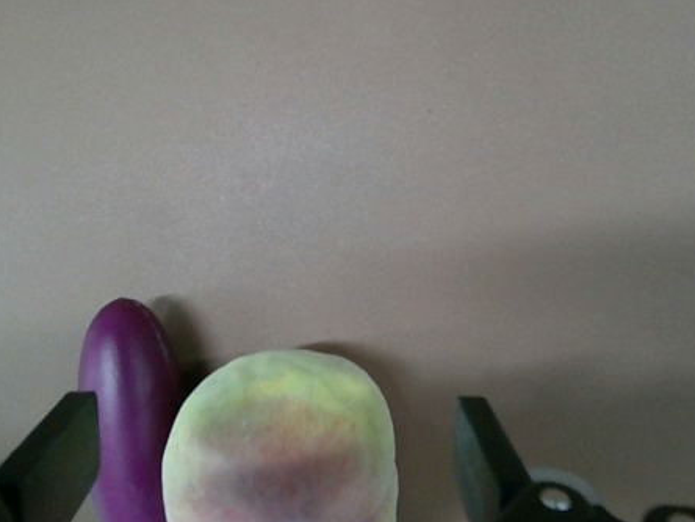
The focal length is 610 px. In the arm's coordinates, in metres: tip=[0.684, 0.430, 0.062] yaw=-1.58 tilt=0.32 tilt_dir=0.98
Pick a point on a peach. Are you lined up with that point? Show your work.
Peach: at (277, 467)
Spot straight below the gripper: (294, 398)
Offset right in the image ≈ -0.002 m
Offset up in the image ≈ -0.016 m
Image right, in the arm's axes = (cos(yaw), sin(yaw)) = (cos(-1.58), sin(-1.58)) = (-0.009, -1.000)
Image up, in the arm's axes = (-sin(yaw), cos(yaw)) = (1.000, -0.009)
Move = offset right × image right + offset up × image up = -0.002 × (-0.009, -1.000) + (-0.016) × (1.000, -0.009) = (-0.016, 0.002) m
Goal = tip + move = (0.684, 0.430) + (-0.016, 0.002) = (0.668, 0.432) m
Length of the move = √((-0.016)² + 0.002²) = 0.016 m
Lined up (within 0.02 m)? 0.016 < 0.02, so yes
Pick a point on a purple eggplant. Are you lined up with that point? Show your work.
Purple eggplant: at (127, 358)
Spot straight below the gripper: (294, 398)
Offset right in the image ≈ -0.068 m
Offset up in the image ≈ 0.003 m
Image right, in the arm's axes = (cos(yaw), sin(yaw)) = (cos(-1.58), sin(-1.58)) = (-0.009, -1.000)
Image up, in the arm's axes = (-sin(yaw), cos(yaw)) = (1.000, -0.009)
Move = offset right × image right + offset up × image up = -0.068 × (-0.009, -1.000) + 0.003 × (1.000, -0.009) = (0.004, 0.068) m
Goal = tip + move = (0.684, 0.430) + (0.004, 0.068) = (0.688, 0.498) m
Length of the move = √(0.004² + 0.068²) = 0.068 m
Lined up (within 0.02 m)? 0.068 ≥ 0.02, so no
